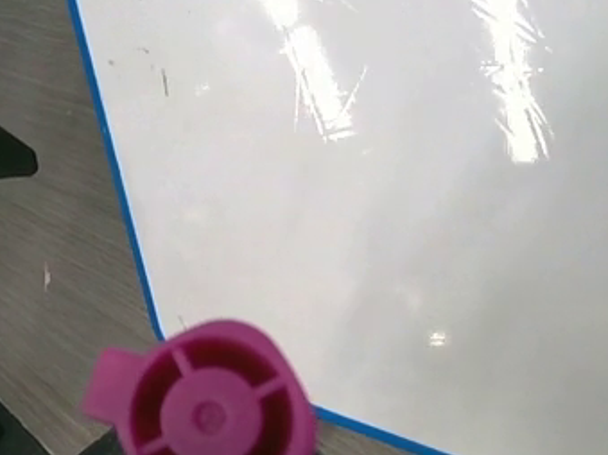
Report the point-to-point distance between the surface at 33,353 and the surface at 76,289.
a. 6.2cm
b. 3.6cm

a

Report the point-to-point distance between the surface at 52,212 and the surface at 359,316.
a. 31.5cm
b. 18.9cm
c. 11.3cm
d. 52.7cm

a

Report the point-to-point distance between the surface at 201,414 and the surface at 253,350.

0.8cm

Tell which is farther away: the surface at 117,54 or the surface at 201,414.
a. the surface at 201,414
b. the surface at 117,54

b

